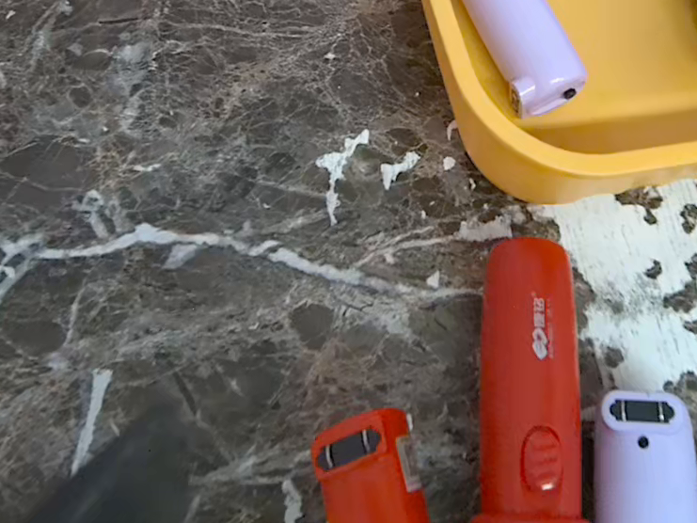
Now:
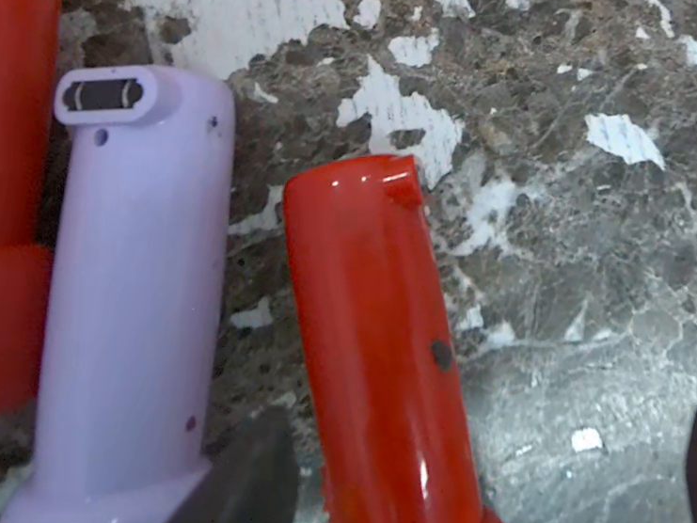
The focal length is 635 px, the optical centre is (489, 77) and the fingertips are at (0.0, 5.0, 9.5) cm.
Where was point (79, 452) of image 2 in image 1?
out of view
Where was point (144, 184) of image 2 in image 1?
[680, 478]
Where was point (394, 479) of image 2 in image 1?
out of view
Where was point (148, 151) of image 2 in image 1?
[679, 454]
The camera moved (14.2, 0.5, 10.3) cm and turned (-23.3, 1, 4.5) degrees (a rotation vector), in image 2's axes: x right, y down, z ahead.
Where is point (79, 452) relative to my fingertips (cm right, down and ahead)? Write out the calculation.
Match in image 1: out of view, so can't triangulate
Depth ≈ 13.3 cm
Right of the camera ≈ -8.6 cm
Down from the camera ≈ 7.4 cm
From the fingertips = (right, down, depth) - fingertips = (-8.6, 7.4, 13.3) - (0.0, 5.0, 9.5) = (-8.6, 2.4, 3.8) cm
Between the fingers? no
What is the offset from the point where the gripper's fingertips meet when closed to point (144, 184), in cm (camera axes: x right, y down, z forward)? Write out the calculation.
Match in image 1: (680, 478)
Lens distortion: small
Without the rotation = (680, 478) rotated by (23.3, -1, -4.5) degrees = (659, 164)
Disparity in x = 659 - 144 = 515 px
Pixels from centre = 659 - 489 = 170 px
Depth = (focal length · move right - pixels from centre · move ahead) / disparity = (635 · 14.2 - 170 · 10.3) / 515 = (9017 - 1751) / 515 = 7266 / 515 = 14.1 cm
Right of the camera ≈ -7.7 cm
Down from the camera ≈ 2.2 cm
From the fingertips = (right, down, depth) - fingertips = (-7.7, 2.2, 14.1) - (0.0, 5.0, 9.5) = (-7.7, -2.8, 4.6) cm
Between the fingers? no
